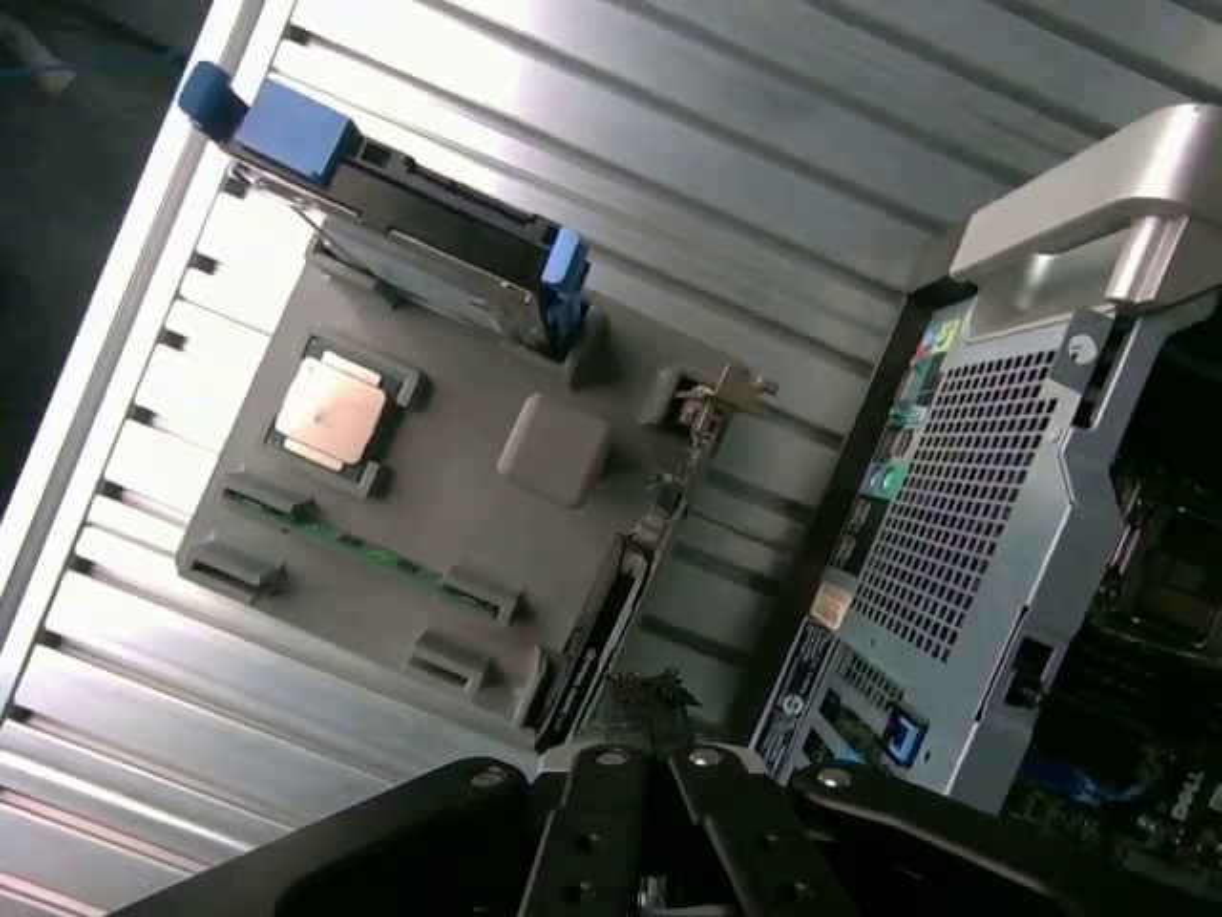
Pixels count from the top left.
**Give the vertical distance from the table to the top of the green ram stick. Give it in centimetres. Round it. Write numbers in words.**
Three centimetres.

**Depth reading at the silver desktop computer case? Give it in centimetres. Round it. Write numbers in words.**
Twenty-five centimetres.

